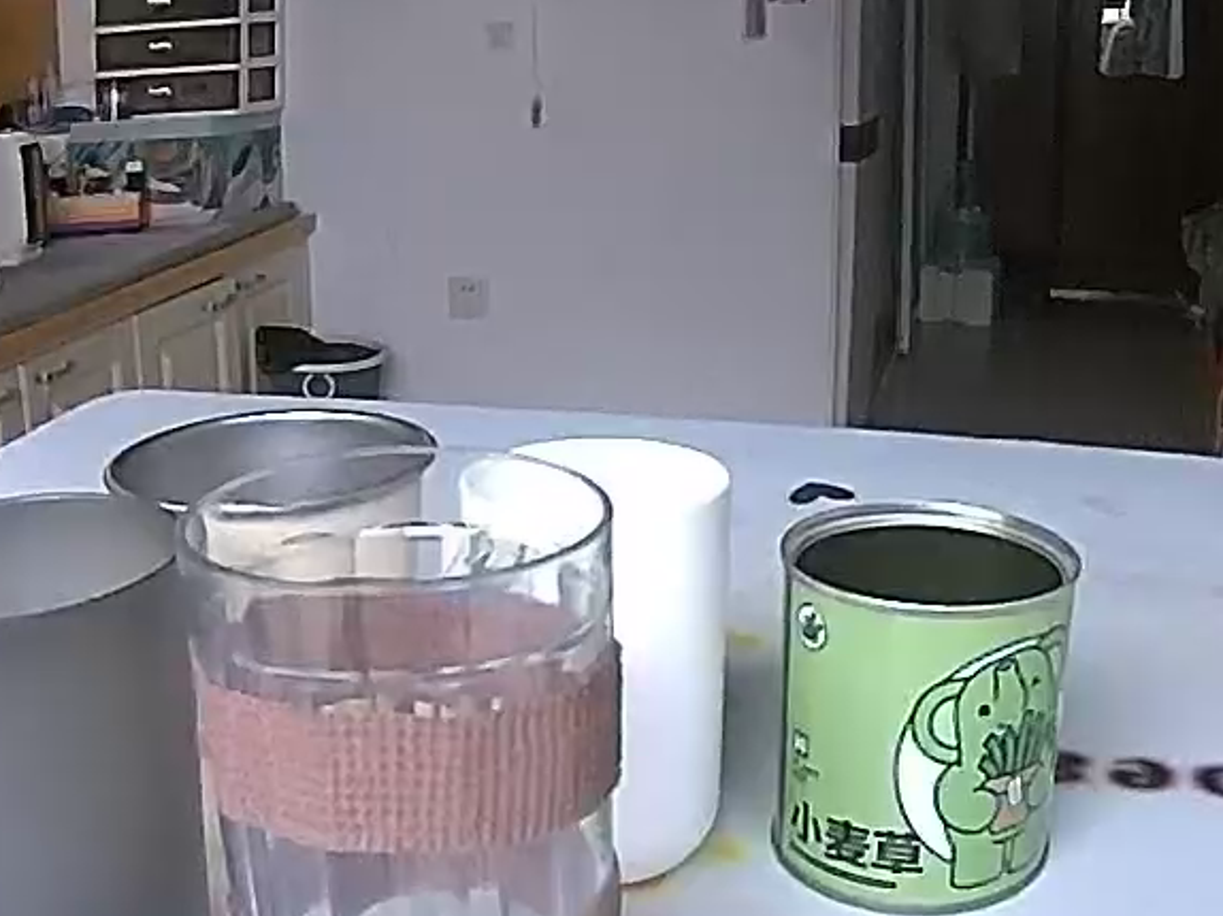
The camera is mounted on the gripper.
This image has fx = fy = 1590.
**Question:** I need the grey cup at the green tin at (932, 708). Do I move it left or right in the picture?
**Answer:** right

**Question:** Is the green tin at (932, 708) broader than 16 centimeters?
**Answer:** nope

